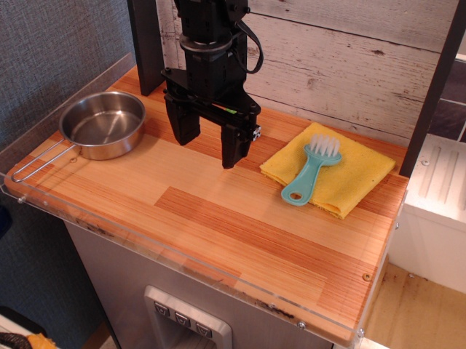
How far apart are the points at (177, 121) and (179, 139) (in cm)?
2.2
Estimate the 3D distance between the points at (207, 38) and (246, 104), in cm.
5.7
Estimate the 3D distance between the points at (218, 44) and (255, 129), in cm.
7.2
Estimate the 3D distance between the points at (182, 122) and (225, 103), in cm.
6.7
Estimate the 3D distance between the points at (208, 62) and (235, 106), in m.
0.039
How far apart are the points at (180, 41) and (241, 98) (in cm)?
6.4
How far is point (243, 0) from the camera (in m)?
0.327
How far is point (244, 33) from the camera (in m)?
0.348
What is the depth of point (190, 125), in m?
0.411
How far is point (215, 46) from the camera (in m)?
0.320
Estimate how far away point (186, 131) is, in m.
0.411
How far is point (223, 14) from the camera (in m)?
0.318
